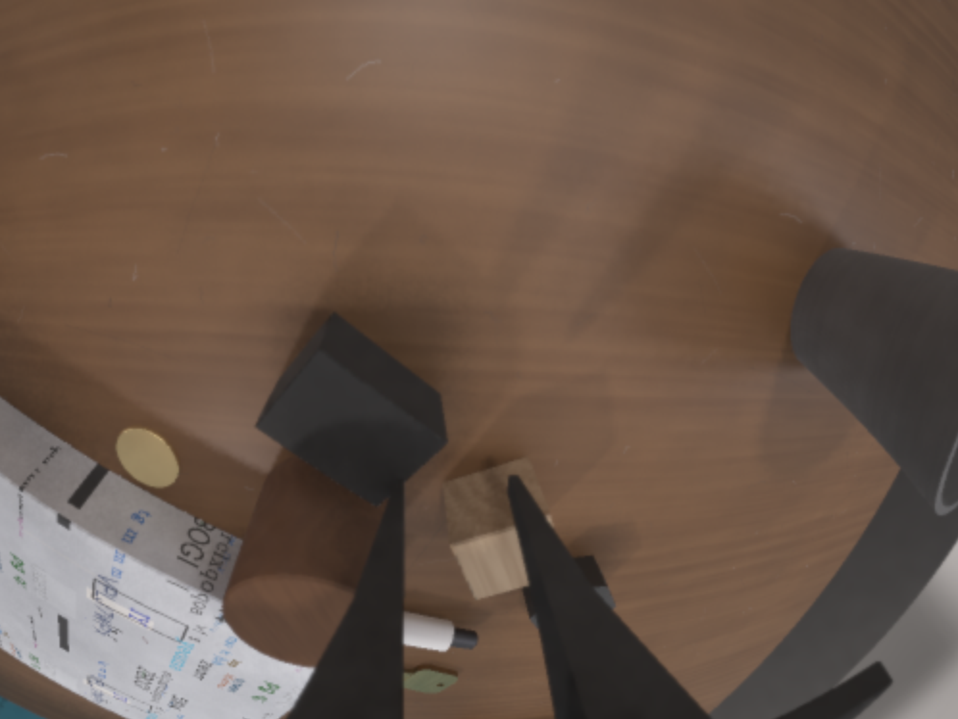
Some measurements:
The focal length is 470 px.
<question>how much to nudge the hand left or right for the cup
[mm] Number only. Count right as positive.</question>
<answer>+117</answer>
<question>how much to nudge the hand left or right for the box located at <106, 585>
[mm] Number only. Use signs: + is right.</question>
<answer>-122</answer>
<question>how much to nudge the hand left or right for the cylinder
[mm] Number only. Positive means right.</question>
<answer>-38</answer>
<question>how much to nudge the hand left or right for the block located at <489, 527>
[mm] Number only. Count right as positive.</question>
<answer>+10</answer>
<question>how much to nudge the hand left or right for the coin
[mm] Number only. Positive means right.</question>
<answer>-101</answer>
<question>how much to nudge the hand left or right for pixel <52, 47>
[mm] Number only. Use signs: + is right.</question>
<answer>-117</answer>
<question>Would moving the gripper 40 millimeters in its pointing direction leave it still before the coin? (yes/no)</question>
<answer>No.</answer>
